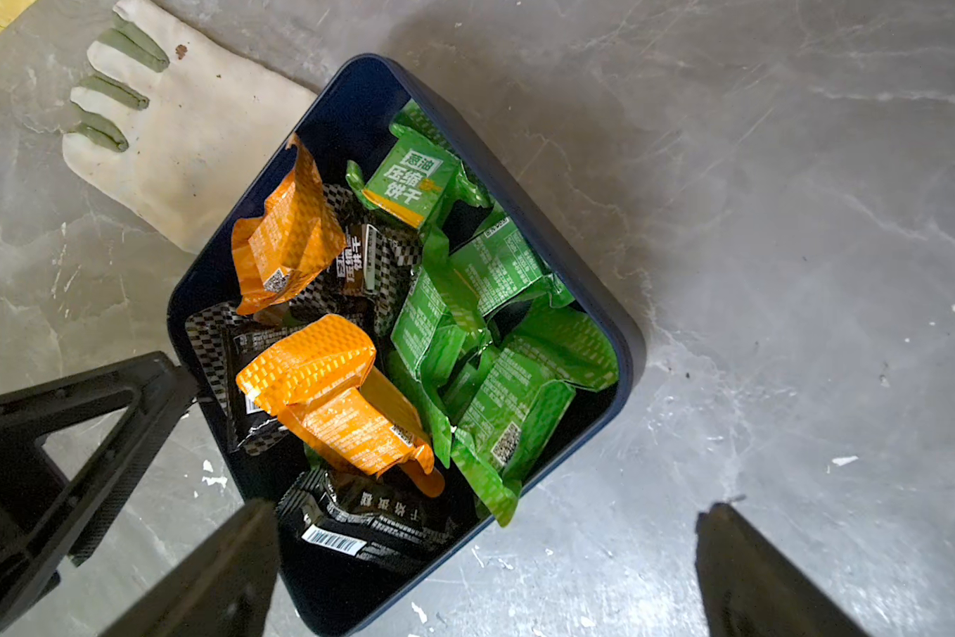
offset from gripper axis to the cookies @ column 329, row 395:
left: 64 mm, down: 53 mm
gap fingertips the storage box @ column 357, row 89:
200 mm
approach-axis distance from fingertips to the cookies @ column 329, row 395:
95 mm
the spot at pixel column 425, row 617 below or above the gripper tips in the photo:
below
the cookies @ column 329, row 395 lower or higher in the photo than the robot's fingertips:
higher
